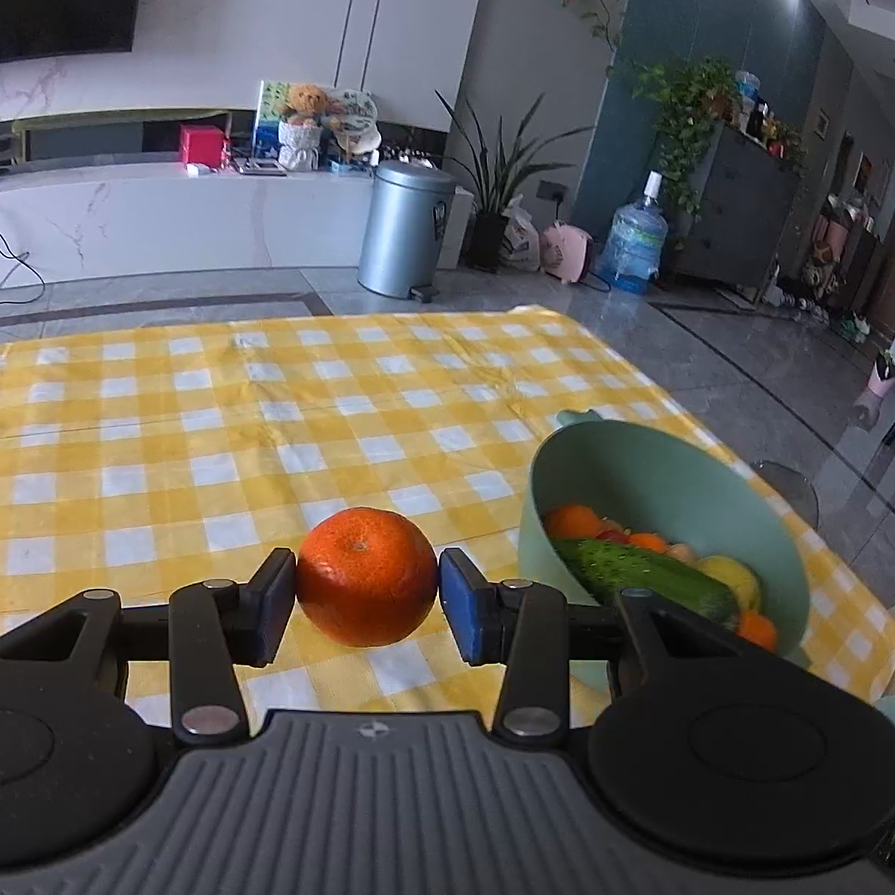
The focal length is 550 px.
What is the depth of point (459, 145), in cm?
195.3
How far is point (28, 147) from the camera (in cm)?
134.8
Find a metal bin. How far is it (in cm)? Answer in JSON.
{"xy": [407, 230], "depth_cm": 156.6}
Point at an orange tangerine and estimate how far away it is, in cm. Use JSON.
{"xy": [367, 576], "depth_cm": 13.7}
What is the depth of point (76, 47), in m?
1.138
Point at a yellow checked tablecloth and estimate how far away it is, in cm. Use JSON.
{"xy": [150, 455], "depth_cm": 36.0}
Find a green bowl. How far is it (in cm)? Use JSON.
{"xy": [612, 478], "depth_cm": 36.1}
